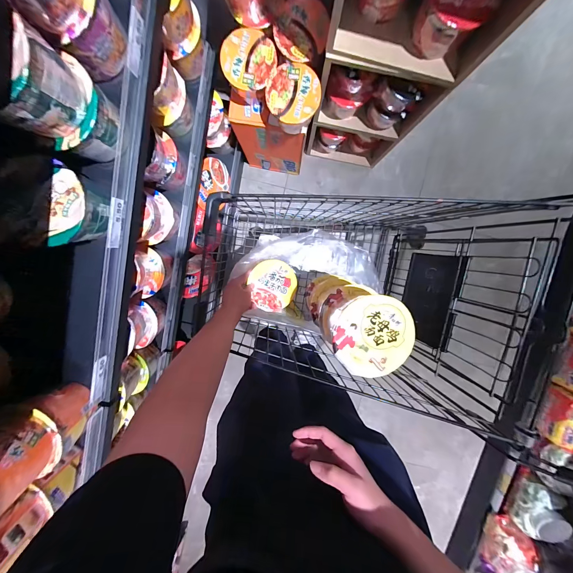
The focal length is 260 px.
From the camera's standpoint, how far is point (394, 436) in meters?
1.29

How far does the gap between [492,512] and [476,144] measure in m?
1.54

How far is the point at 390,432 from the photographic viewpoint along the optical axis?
4.198ft

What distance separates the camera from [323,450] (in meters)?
0.41

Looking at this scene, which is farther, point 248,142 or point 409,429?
point 409,429

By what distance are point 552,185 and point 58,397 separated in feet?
5.51

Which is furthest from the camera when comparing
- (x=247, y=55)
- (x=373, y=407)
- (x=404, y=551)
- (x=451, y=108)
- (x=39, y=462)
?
(x=373, y=407)

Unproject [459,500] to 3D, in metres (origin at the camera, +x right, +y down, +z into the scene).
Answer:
(0.812, 1.003, 1.232)

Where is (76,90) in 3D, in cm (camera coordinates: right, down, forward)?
(-28.8, -27.0, 36.1)

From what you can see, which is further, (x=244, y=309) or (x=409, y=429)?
(x=409, y=429)

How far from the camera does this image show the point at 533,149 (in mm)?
1006

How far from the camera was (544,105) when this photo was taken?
0.98m

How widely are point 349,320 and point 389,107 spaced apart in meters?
0.67

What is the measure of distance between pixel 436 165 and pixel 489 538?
1579 millimetres

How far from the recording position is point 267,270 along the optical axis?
667 millimetres

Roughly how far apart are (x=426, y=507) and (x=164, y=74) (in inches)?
75.84

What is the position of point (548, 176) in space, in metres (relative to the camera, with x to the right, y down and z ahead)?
(1.033, -0.435, 1.033)

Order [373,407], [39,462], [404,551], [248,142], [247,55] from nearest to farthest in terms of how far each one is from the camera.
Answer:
[404,551] < [39,462] < [247,55] < [248,142] < [373,407]

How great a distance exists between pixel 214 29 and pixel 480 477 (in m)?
1.98

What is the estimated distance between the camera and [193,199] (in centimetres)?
79.2

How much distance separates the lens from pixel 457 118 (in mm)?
1018

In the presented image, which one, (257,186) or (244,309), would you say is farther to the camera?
(257,186)

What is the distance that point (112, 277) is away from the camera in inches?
20.53
